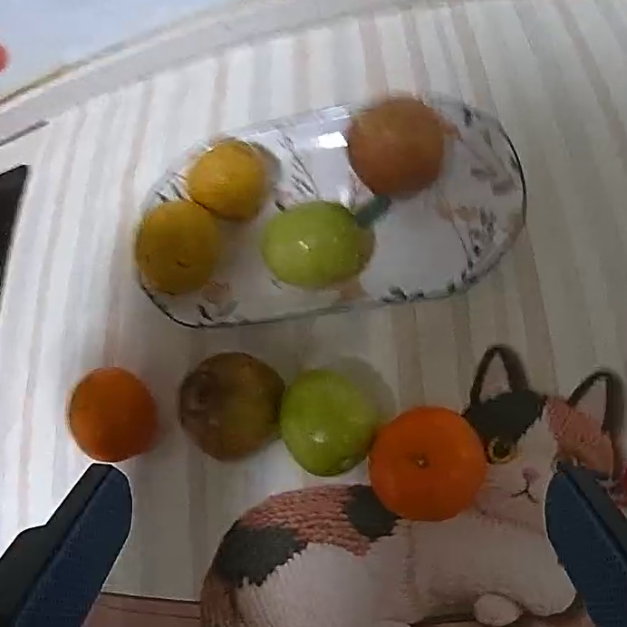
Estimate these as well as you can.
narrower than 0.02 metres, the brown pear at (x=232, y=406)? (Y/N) N
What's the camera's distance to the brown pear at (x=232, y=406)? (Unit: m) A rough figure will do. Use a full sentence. The z-distance from the camera to the brown pear at (x=232, y=406) is 0.31 metres.
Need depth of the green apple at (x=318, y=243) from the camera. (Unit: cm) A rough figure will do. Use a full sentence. The depth of the green apple at (x=318, y=243) is 33 centimetres.
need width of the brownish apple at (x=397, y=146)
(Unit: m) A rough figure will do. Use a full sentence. A grasp on the brownish apple at (x=397, y=146) requires a jaw opening of about 0.06 metres.
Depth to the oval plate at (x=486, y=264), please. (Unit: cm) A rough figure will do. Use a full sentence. The estimated depth of the oval plate at (x=486, y=264) from the camera is 32 centimetres.
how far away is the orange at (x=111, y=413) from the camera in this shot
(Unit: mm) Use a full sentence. In this image, the depth of the orange at (x=111, y=413) is roughly 336 millimetres.
